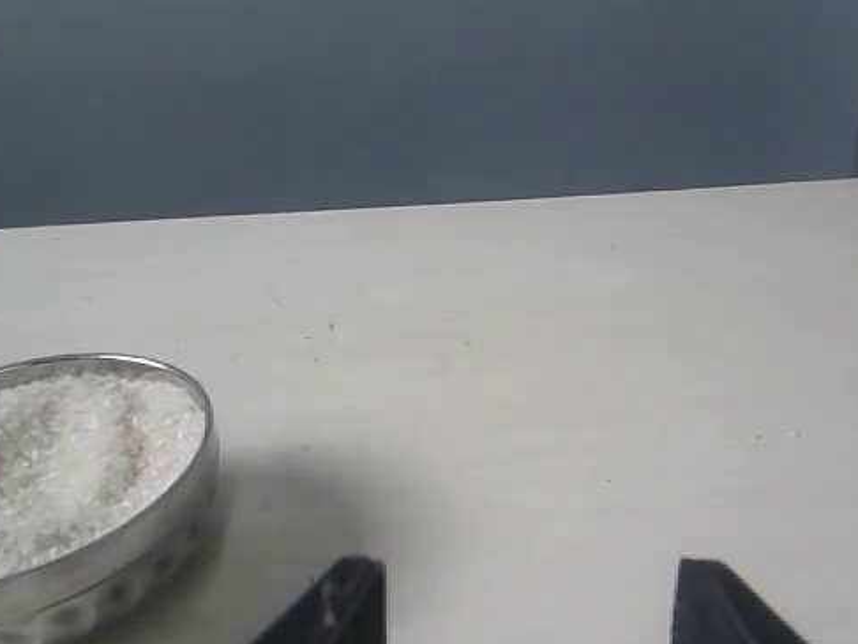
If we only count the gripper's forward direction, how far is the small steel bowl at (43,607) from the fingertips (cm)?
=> 14.0 cm.
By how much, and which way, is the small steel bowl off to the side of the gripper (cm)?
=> Left: 15.7 cm.
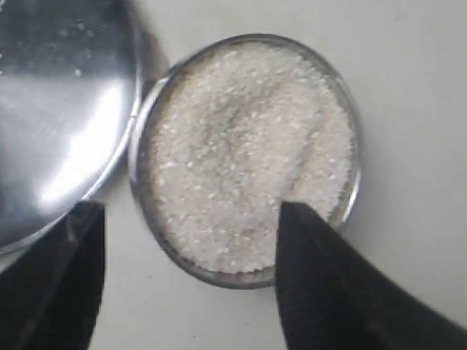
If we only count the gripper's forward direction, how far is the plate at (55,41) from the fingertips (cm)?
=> 19.4 cm.
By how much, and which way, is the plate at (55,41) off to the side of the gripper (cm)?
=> Left: 8.0 cm.
